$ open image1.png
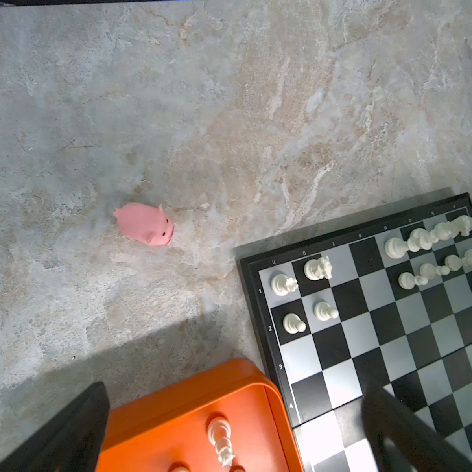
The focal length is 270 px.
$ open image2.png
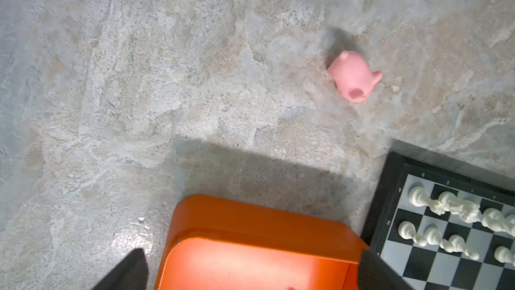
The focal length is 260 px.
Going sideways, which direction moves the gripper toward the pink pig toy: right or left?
right

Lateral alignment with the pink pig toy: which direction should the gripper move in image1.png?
left

